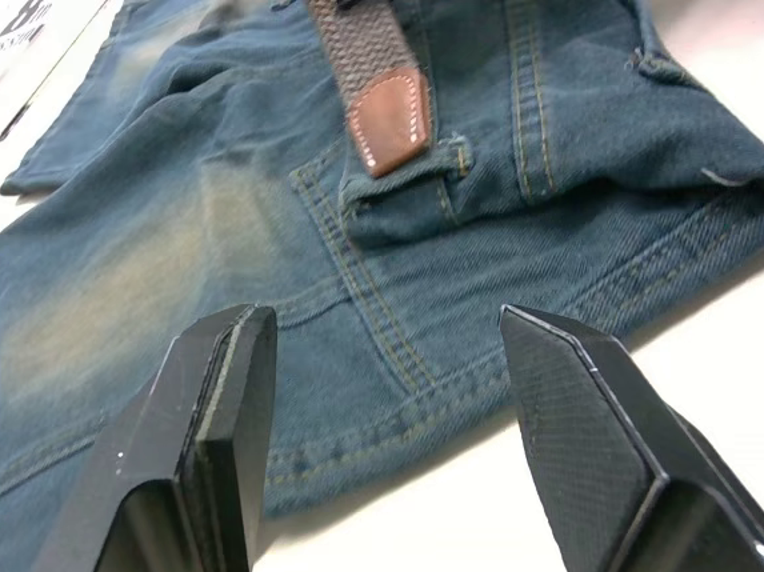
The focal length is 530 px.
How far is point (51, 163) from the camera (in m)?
0.39
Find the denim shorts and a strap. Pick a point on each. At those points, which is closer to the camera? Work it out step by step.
Denim shorts: pixel (586, 187), depth ≈ 16.9 cm
Strap: pixel (382, 80), depth ≈ 20.2 cm
Depths: 16.9 < 20.2
Answer: denim shorts
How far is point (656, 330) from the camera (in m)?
0.15
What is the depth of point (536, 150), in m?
0.17
